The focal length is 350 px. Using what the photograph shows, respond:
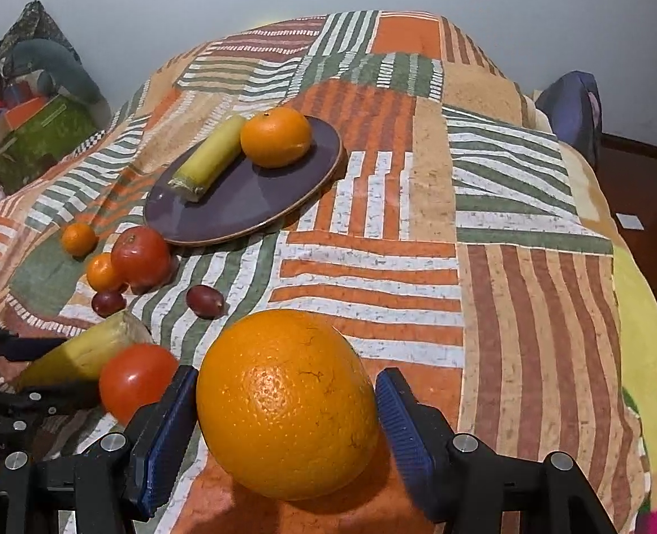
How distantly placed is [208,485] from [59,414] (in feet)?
0.338

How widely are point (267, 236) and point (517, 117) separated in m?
0.386

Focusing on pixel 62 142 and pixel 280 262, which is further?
pixel 62 142

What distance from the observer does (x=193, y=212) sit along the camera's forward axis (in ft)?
0.955

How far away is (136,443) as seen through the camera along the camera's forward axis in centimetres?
6.8

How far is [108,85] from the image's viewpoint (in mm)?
1252

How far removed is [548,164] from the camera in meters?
0.278

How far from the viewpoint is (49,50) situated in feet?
3.097

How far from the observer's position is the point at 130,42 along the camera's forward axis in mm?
1104

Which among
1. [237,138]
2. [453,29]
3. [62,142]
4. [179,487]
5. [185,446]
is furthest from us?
[62,142]

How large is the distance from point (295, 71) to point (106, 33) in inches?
50.93

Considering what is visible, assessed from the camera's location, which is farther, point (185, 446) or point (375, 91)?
point (375, 91)

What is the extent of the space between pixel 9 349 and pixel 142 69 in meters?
1.543

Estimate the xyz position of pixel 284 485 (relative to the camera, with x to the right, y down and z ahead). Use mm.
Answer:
(-11, 65, 89)

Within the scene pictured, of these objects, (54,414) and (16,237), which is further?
(16,237)

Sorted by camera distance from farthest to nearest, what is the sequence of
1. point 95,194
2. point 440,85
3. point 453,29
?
point 453,29 > point 440,85 > point 95,194

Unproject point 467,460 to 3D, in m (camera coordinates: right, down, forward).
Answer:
(0.033, 0.043, 0.067)

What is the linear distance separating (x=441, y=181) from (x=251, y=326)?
0.195m

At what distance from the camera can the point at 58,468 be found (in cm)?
5.4

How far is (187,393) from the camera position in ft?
0.322

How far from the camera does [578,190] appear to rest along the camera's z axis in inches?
10.55

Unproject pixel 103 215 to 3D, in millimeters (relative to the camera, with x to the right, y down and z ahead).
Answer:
(-253, -63, 335)

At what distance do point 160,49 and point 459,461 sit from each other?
1628mm
